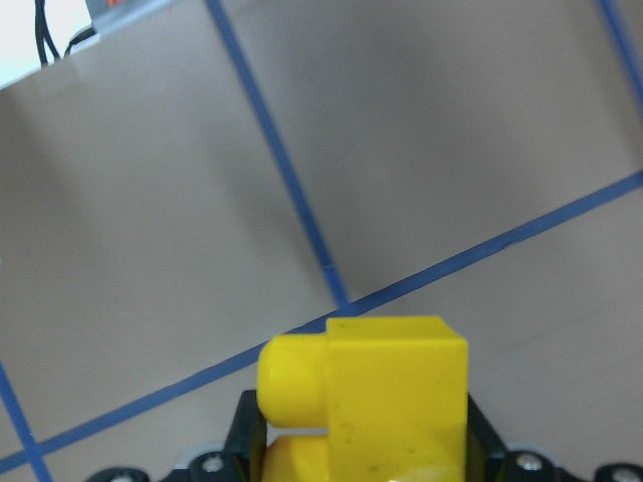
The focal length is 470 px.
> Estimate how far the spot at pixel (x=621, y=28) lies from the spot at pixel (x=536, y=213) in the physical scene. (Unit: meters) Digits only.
0.127
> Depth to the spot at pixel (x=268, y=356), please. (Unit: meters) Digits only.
0.131
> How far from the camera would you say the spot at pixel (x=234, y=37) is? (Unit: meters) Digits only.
0.296
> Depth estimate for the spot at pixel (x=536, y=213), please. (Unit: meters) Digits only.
0.293
